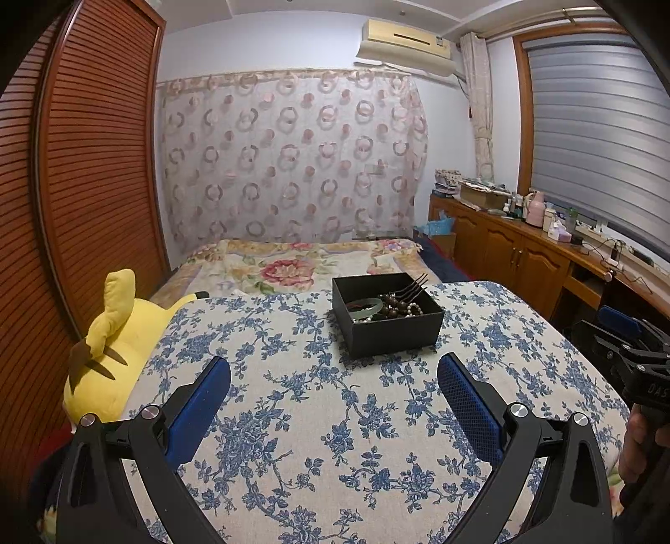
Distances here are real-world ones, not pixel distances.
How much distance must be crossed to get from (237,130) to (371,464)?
221.7cm

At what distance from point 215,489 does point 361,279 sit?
35.4 centimetres

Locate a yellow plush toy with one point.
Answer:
(113, 347)

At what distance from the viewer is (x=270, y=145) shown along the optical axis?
5.956 feet

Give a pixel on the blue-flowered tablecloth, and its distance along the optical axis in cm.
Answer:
[314,419], 24.1 cm

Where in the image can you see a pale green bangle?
[365, 306]

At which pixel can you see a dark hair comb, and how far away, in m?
(412,287), 0.401 m

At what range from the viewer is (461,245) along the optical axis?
73.47 inches

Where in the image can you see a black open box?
(387, 331)

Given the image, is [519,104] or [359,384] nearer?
[359,384]

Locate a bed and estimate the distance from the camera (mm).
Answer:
(301, 264), 1289 mm

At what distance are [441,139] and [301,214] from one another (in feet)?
4.919

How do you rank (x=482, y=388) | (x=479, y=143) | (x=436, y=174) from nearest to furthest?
(x=482, y=388)
(x=479, y=143)
(x=436, y=174)

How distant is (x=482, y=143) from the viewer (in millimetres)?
1728

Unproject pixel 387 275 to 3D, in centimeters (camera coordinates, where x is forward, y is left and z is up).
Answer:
(42.1, -8.7, 1.5)

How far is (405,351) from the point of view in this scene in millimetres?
336

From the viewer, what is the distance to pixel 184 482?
0.153 m

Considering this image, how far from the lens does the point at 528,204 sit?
1.351 m

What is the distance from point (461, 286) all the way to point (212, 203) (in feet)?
6.679

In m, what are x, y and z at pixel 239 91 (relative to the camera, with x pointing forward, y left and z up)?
(1.543, 0.771, 1.562)

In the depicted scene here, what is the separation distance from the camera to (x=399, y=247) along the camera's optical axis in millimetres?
1508

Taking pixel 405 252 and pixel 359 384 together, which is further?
pixel 405 252

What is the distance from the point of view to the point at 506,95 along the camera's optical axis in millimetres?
1353
